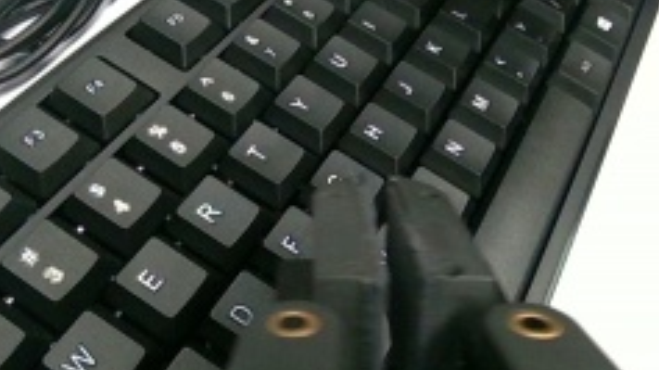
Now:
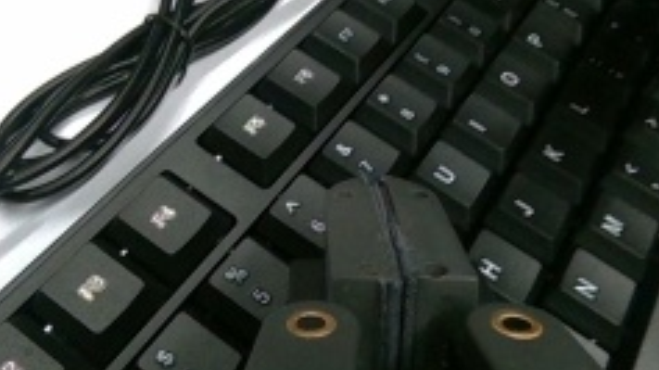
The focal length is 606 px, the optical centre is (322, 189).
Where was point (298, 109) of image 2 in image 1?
[214, 9]
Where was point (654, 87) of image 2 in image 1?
[526, 0]
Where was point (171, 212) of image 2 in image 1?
[102, 85]
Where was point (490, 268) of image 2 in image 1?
[374, 131]
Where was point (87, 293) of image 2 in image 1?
[30, 141]
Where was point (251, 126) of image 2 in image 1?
[173, 20]
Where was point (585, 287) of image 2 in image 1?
[453, 148]
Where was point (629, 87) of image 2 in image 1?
[504, 0]
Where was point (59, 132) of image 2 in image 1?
[1, 34]
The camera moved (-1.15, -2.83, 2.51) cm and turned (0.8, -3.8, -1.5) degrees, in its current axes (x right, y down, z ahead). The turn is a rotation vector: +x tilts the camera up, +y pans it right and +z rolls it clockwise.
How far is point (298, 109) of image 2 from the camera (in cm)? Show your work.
Match in image 1: (214, 9)
Lens distortion: small
Without the rotation = (214, 9) rotated by (-0.8, 3.8, 1.5) degrees = (260, 18)
Parallax in y = 18 - 109 = -91 px
Pixels from centre = 18 - 189 = -171 px
Depth = (focal length * move down - pixels from centre * move ahead) / parallax = (606 * (-2.83) - (-171) * 2.51) / (-91) = (-1714.98 - (-429.21)) / (-91) = -1285.77 / (-91) = 14.1 cm
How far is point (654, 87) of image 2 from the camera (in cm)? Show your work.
Match in image 1: (526, 0)
Lens distortion: small
Without the rotation = (526, 0) rotated by (-0.8, 3.8, 1.5) degrees = (576, 11)
Parallax in x = 576 - 654 = -78 px
Pixels from centre = 576 - 322 = 254 px
Depth = (focal length * move right - pixels from centre * move ahead) / parallax = (606 * (-1.15) - 254 * 2.51) / (-78) = (-696.9 - 637.54) / (-78) = -1334.44 / (-78) = 17.1 cm
